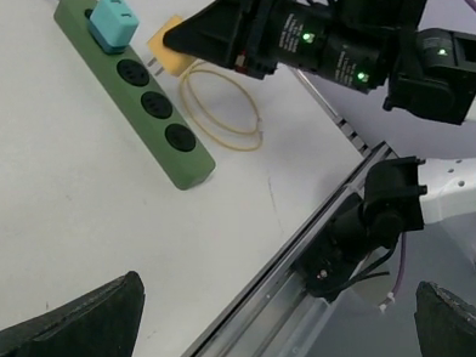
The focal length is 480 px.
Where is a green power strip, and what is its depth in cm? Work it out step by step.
Location: (124, 77)
Edges: (115, 101), (150, 75)
Apparent size = sqrt((150 - 115)^2 + (101 - 75)^2) = 44 px
Actual size: about 4.9 cm
Distance from the camera = focal length * actual size / apparent size = 480 * 4.9 / 44 = 53.5 cm
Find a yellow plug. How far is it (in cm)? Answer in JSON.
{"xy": [175, 62], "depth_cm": 46.4}
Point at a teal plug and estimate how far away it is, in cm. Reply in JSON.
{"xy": [113, 22], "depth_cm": 48.5}
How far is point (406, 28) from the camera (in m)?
0.40
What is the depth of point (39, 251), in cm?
40.5
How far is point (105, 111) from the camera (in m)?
0.52
